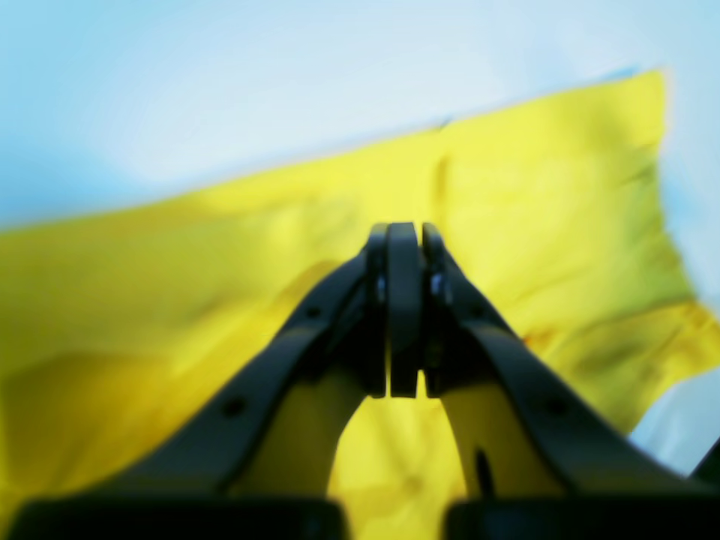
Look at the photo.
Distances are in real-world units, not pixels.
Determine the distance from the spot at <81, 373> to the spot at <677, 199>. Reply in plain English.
Close to 14.2 in.
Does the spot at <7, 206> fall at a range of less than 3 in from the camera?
No
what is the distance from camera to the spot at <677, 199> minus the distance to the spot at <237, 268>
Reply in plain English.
4.2 in more distance.
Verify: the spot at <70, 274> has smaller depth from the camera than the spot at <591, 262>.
Yes
